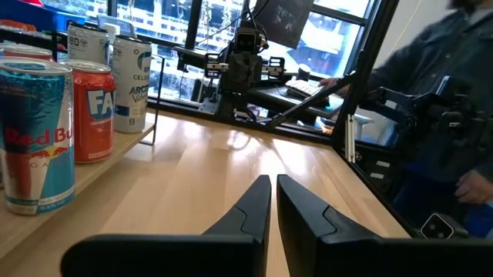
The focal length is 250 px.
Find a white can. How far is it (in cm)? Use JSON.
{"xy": [132, 52], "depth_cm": 38.2}
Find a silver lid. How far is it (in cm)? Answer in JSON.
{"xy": [36, 66], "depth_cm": 20.2}
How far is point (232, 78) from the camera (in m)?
0.551
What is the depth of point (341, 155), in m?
0.747
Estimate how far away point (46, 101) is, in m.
0.199
